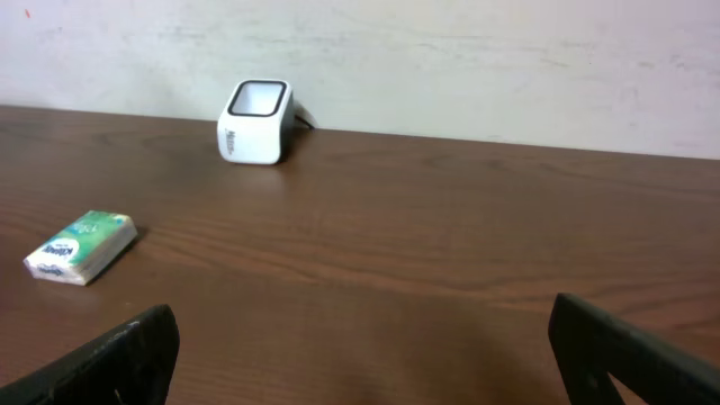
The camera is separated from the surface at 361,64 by 54.8 centimeters.
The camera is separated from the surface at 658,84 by 49.4 centimeters.
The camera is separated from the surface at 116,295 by 31.0 centimeters.
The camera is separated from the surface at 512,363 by 25.9 centimeters.
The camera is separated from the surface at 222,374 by 25.1 centimeters.
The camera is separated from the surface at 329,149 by 55.1 centimeters.
